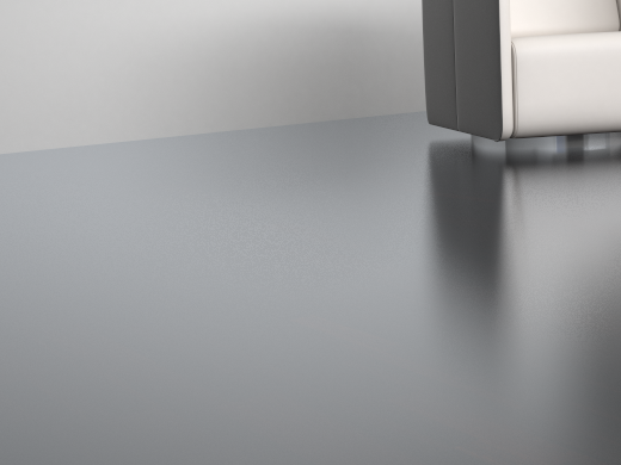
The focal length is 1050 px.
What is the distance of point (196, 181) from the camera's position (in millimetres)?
3152

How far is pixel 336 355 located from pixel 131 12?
351 cm

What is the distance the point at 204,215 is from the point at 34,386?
4.11 feet

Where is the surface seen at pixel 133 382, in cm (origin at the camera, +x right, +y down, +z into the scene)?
(-22, 18, 130)

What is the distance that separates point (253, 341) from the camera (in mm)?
1448

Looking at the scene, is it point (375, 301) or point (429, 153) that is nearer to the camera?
point (375, 301)

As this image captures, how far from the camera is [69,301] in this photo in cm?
173

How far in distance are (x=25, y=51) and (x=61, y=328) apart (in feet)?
9.96

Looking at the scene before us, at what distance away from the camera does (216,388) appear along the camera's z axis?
1.26 m

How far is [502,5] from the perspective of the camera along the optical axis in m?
3.30

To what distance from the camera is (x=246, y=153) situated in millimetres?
3900

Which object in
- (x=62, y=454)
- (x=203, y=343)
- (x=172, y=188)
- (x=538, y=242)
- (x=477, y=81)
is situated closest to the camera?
(x=62, y=454)

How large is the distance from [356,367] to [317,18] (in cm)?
402

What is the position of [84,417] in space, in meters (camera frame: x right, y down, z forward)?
(-0.25, 0.21, 1.18)

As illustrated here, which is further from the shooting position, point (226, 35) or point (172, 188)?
point (226, 35)

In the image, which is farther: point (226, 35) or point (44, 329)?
point (226, 35)

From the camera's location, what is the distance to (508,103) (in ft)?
11.0

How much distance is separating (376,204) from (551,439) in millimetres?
1530

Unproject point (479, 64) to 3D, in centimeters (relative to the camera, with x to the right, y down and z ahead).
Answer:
(57, -56, 350)

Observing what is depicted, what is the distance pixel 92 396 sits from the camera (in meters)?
1.25

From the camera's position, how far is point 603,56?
11.1 feet

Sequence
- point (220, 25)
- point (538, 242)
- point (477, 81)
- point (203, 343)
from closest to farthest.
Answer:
point (203, 343) < point (538, 242) < point (477, 81) < point (220, 25)

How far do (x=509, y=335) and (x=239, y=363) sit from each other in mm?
363
